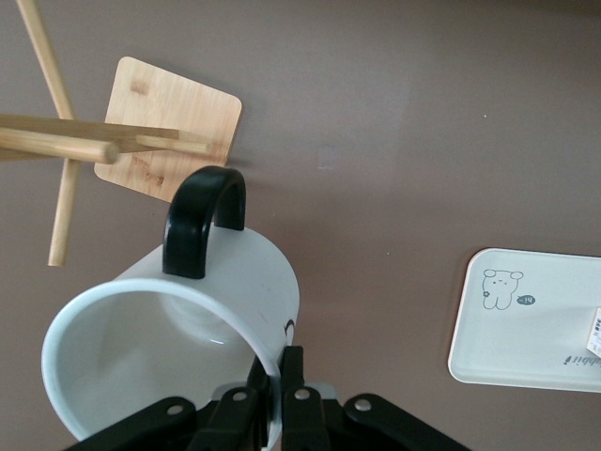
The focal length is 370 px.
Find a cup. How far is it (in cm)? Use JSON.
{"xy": [163, 331], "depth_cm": 20.2}
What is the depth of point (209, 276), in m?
0.14
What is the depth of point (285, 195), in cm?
49.7
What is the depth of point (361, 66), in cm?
45.9
